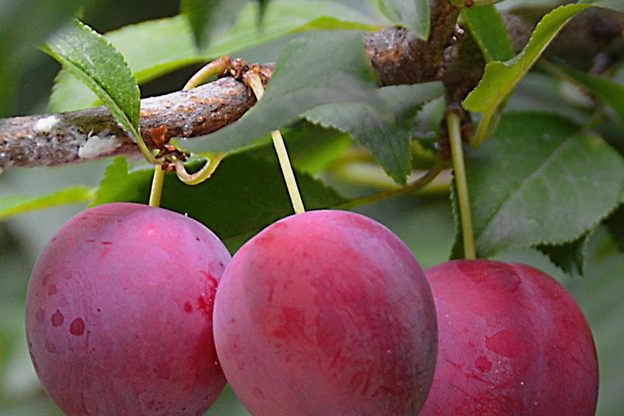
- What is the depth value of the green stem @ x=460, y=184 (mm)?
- around 185 millimeters
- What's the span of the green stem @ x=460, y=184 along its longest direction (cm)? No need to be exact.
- around 2 centimeters
